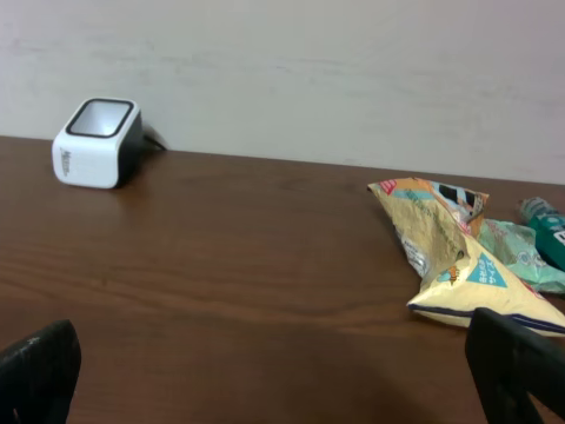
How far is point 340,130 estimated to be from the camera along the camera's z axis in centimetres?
60.3

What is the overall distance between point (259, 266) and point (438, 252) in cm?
17.1

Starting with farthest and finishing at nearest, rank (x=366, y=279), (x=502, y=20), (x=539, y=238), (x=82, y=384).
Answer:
1. (x=502, y=20)
2. (x=539, y=238)
3. (x=366, y=279)
4. (x=82, y=384)

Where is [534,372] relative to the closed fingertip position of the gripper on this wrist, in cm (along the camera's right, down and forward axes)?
(5.3, -0.4, -2.0)

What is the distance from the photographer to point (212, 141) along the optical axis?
0.619 meters

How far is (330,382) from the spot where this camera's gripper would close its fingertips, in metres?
0.208

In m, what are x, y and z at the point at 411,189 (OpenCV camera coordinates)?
(0.140, -0.025, 0.424)

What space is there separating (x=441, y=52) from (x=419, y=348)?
419mm

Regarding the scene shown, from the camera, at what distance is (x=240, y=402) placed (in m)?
0.259

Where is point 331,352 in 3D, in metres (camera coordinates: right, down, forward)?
(0.038, 0.110, 0.302)

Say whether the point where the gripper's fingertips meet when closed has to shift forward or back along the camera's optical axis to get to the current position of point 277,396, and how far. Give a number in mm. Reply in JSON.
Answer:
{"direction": "forward", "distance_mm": 171}

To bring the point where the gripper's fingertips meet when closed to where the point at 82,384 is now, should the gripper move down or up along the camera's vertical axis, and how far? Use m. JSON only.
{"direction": "down", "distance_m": 0.086}

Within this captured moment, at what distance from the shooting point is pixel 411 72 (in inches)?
21.91

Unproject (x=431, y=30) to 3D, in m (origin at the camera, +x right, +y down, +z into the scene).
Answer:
(0.203, -0.249, 0.528)

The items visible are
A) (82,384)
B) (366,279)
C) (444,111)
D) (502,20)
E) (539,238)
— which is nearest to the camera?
(82,384)

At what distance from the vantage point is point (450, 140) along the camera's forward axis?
60.7 centimetres

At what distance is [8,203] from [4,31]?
287mm

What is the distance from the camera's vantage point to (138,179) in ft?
1.728

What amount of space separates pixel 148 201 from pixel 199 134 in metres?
0.179

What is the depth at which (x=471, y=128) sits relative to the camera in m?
0.598

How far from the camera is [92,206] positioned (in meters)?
0.454

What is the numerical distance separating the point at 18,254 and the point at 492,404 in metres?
0.418

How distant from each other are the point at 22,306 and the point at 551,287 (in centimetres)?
47.5

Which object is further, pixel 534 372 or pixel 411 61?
pixel 411 61

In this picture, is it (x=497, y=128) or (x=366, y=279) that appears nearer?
(x=366, y=279)

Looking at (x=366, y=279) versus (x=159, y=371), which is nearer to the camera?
(x=159, y=371)

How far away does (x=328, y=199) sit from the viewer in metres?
0.521
